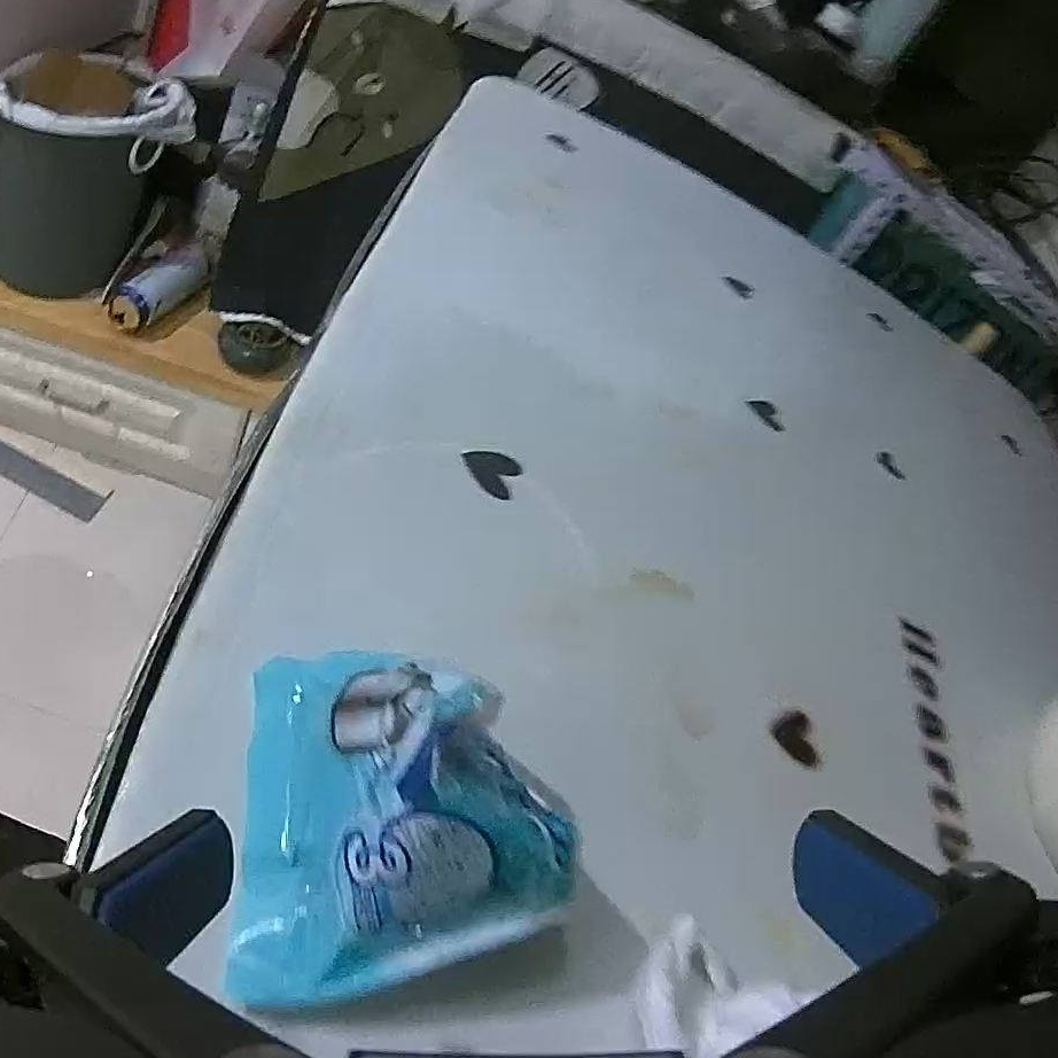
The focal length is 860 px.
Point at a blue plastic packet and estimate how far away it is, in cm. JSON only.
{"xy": [398, 846], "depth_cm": 20.2}
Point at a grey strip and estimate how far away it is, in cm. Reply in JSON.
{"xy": [47, 483], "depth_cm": 108.5}
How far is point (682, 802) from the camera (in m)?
0.307
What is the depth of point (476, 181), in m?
0.514
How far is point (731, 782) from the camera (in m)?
0.324
